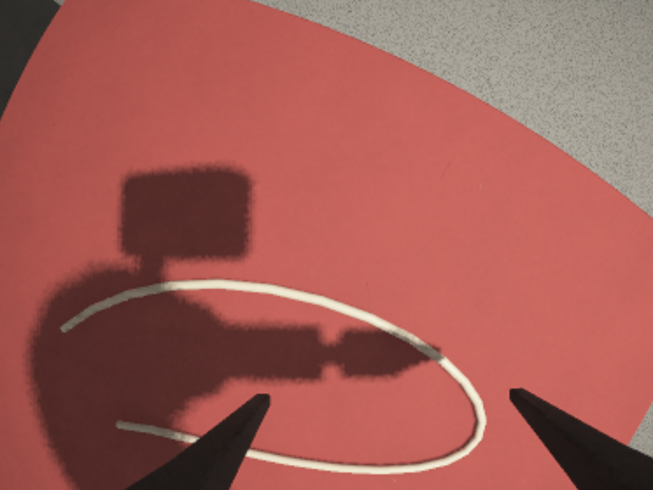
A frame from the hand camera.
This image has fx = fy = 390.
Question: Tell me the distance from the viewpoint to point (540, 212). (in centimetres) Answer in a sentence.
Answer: From the lens, point (540, 212) is about 20.1 cm away.

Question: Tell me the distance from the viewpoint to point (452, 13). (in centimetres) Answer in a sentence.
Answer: From the lens, point (452, 13) is about 105.0 cm away.

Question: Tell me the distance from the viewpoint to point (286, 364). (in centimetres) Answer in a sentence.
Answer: From the lens, point (286, 364) is about 21.2 cm away.

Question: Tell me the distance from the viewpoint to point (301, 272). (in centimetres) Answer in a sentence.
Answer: From the lens, point (301, 272) is about 21.2 cm away.

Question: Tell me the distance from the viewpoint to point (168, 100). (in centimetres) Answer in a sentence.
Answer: From the lens, point (168, 100) is about 22.0 cm away.

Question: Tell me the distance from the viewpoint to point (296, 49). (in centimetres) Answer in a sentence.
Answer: From the lens, point (296, 49) is about 21.3 cm away.

